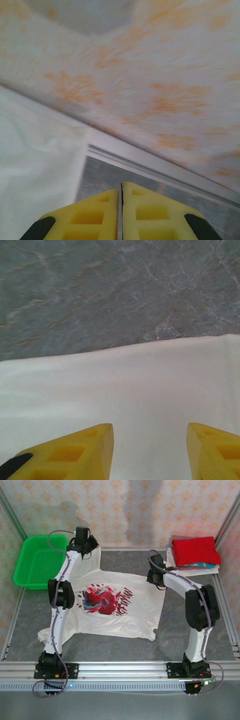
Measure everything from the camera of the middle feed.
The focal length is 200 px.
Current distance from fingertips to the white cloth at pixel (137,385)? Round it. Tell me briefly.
Close to 7 cm.
